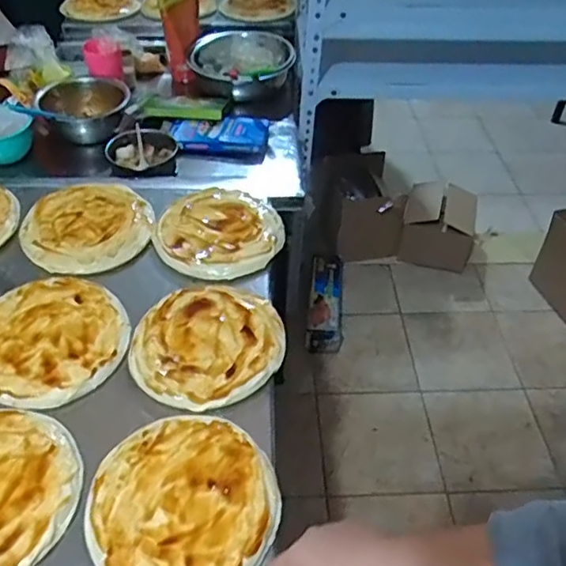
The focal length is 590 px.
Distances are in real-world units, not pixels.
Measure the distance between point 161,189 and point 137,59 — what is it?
0.547 m

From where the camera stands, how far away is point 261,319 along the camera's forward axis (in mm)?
804

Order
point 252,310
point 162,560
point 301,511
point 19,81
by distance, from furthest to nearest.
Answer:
point 301,511 → point 19,81 → point 252,310 → point 162,560

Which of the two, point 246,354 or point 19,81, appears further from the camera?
point 19,81

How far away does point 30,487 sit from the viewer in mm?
633

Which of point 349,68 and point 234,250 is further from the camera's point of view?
point 349,68

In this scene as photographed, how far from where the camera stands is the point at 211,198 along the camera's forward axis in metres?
0.991

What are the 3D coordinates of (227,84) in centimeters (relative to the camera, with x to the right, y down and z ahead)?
(-13.1, -46.5, 138.3)

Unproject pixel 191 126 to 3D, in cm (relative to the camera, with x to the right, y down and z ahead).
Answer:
(-19.8, -33.9, 128.2)

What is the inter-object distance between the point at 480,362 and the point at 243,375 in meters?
1.207

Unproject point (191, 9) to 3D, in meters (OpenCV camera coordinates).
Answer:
(-0.222, -0.664, 1.433)

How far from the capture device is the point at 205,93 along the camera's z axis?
57.33 inches

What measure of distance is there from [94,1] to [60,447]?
4.429 feet

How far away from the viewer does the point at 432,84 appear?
1.298 metres

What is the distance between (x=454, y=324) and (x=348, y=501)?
26.56 inches

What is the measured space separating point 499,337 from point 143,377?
4.528ft

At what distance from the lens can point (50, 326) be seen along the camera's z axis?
2.622 ft

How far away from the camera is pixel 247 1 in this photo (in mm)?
1626

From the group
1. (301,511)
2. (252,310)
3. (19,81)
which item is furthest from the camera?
(301,511)

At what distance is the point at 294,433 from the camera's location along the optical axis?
60.28 inches

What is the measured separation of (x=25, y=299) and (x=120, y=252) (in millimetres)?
152

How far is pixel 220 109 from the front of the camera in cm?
129.8

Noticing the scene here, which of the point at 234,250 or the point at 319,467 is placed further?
the point at 319,467
